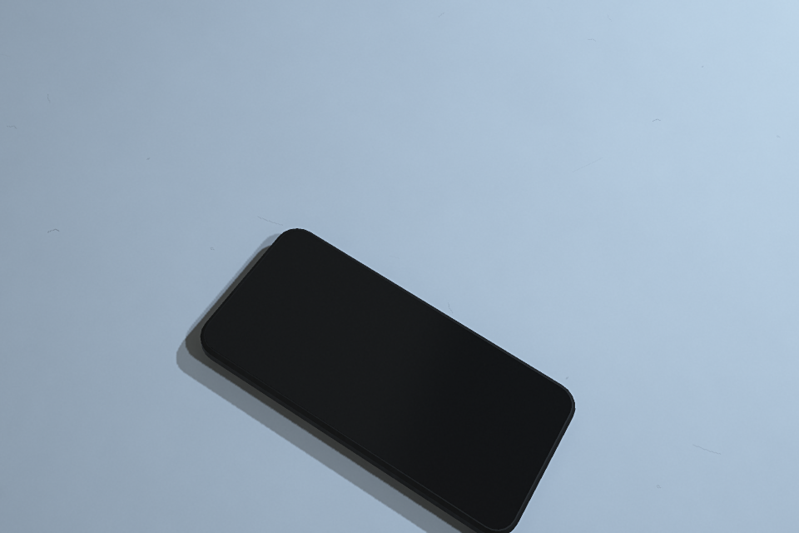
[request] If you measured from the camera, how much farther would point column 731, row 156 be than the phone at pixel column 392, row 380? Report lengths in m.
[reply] 0.091 m.
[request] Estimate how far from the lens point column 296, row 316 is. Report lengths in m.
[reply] 0.327 m.
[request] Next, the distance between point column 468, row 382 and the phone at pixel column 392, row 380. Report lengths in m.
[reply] 0.030 m.
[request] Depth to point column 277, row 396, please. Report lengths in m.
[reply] 0.311 m.
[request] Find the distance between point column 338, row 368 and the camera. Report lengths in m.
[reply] 0.318 m.
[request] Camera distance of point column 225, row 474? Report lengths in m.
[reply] 0.301 m.
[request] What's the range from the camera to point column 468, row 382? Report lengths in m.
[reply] 0.323 m.
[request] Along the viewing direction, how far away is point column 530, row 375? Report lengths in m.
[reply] 0.328 m.
